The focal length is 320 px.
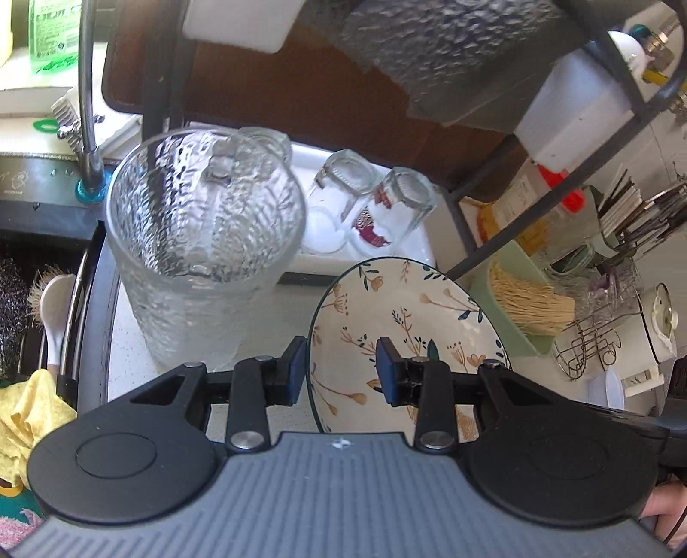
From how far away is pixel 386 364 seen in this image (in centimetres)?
11.5

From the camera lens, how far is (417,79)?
0.140m

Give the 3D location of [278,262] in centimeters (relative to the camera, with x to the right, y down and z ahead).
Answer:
(-2.2, -0.2, 10.6)

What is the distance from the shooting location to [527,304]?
1.076 feet

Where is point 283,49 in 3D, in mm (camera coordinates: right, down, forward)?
(-39, -144, 173)

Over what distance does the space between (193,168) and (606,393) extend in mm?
640

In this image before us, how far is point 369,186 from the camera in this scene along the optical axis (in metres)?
0.259

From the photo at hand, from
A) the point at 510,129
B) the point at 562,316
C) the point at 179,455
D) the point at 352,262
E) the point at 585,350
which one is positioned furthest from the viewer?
the point at 585,350

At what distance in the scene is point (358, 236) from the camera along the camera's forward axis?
31.2 centimetres

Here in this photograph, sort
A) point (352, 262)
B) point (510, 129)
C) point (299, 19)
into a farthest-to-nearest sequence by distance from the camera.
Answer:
point (352, 262) > point (510, 129) > point (299, 19)

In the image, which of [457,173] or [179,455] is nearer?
[179,455]

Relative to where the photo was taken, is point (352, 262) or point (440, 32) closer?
point (440, 32)

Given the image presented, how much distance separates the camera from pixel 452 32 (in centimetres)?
11.2

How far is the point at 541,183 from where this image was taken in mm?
367

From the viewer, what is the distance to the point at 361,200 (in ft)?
0.952

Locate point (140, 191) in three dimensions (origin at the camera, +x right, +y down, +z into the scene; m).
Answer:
(-0.085, -0.033, 0.114)

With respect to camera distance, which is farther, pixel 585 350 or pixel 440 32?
pixel 585 350

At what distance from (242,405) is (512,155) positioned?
1.132 feet

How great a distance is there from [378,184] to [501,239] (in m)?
0.124

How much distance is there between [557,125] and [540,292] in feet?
0.732

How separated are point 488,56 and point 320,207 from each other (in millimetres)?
195

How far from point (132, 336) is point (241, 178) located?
152mm

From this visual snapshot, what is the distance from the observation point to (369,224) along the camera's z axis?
0.303 m
